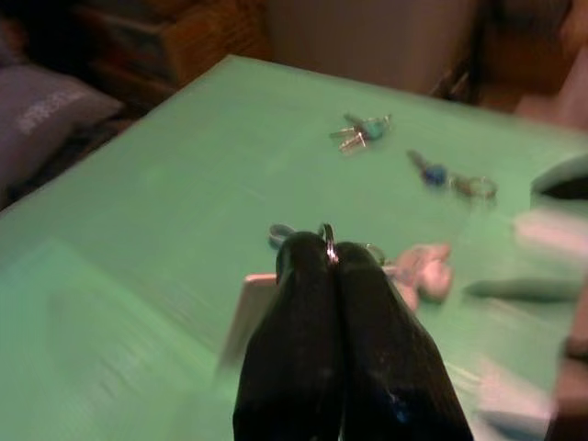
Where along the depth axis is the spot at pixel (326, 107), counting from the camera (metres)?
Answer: 0.415 m
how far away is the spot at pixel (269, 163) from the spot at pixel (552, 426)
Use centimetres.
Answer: 28.7 cm
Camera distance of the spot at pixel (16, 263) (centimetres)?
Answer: 32.4 cm
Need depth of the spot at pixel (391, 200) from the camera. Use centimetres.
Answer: 31.5 cm
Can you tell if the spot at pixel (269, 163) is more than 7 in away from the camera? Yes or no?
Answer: yes
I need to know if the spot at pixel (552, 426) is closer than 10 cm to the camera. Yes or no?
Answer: no
